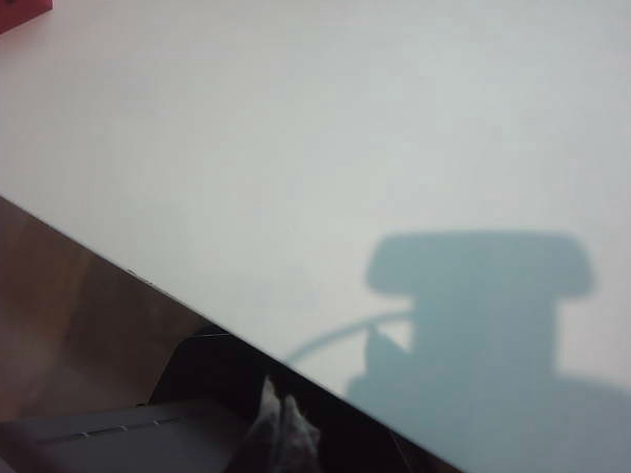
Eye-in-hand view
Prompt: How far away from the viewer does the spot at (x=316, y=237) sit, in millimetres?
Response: 217 mm

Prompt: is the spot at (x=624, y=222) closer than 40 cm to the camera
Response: Yes

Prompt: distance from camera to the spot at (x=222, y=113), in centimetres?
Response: 24.3 cm

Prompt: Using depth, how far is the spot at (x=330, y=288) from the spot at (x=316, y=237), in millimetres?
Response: 25 mm

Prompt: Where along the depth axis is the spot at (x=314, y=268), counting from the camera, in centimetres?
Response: 21.5 cm

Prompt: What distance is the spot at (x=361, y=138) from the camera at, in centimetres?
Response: 21.7 cm

